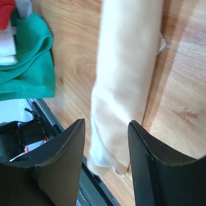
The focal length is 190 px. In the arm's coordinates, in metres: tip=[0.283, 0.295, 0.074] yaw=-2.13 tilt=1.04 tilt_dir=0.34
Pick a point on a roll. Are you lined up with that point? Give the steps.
Roll: at (125, 73)
Going straight down, the gripper lands at: (154, 107)
Error right in the image ~ -0.011 m
Error up in the image ~ 0.036 m
Image right, in the arm's axes = (cos(yaw), sin(yaw)) = (cos(-2.13), sin(-2.13)) = (-0.531, -0.848)
Image up, in the arm's axes = (-sin(yaw), cos(yaw)) = (0.848, -0.531)
Move = error right * image right + error up * image up = -0.011 * (-0.531, -0.848) + 0.036 * (0.848, -0.531) = (0.036, -0.010) m
New position = tip + move = (0.283, 0.295) + (0.036, -0.010) = (0.319, 0.285) m
Length of the move = sqrt(0.036**2 + (-0.010)**2) = 0.037 m
Lined up (within 0.02 m)? 0.037 >= 0.02, so no
